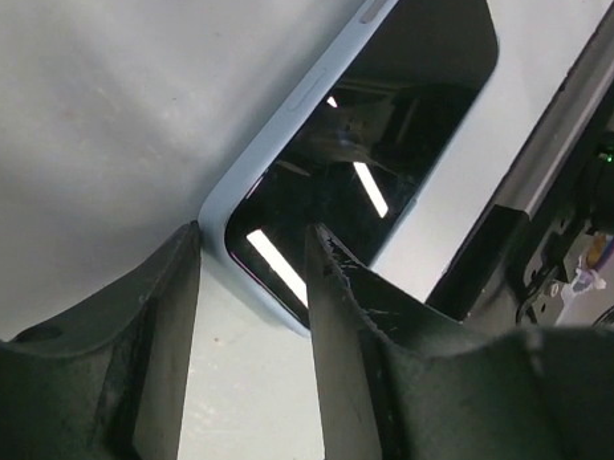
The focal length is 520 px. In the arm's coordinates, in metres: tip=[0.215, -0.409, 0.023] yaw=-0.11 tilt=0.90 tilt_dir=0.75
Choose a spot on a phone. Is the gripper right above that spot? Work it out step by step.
Phone: at (344, 158)
Going straight down, the gripper lands at: (245, 225)
Error right in the image ≈ 0.042 m
Error up in the image ≈ 0.015 m
Image right, in the arm's axes = (cos(yaw), sin(yaw)) = (cos(-0.11), sin(-0.11)) = (0.994, -0.110)
Image up, in the arm's axes = (-sin(yaw), cos(yaw)) = (0.110, 0.994)
Move = error right · image right + error up · image up = 0.042 · (0.994, -0.110) + 0.015 · (0.110, 0.994) = (0.043, 0.010) m
Goal = tip + move = (0.215, -0.409) + (0.043, 0.010) = (0.258, -0.399) m
Distance to move = √(0.043² + 0.010²) = 0.044 m
Lined up (within 0.02 m)? 0.044 ≥ 0.02, so no
